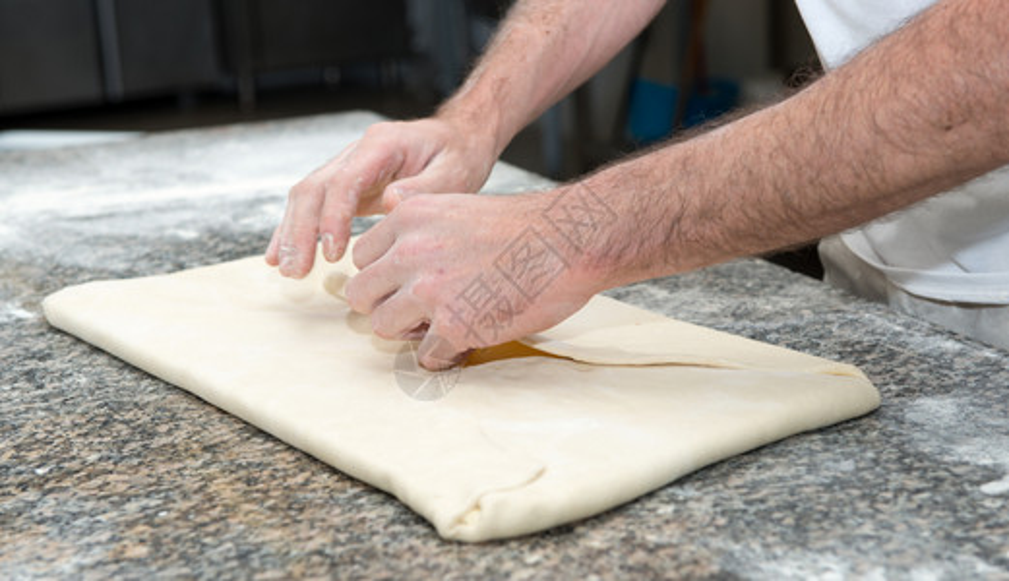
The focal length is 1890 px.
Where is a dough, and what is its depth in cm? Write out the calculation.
Location: (487, 409)
Opposite edges: (51, 322), (870, 409)
Apparent size = √((870 - 51)² + (409 - 322)²) = 824 px
Actual size ≈ 48.0 cm
Depth = focal length × actual size / apparent size = 1890 × 48.0 / 824 = 110.1 cm
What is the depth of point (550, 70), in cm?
147.0
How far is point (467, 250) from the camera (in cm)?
113.4
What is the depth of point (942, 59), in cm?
101.7
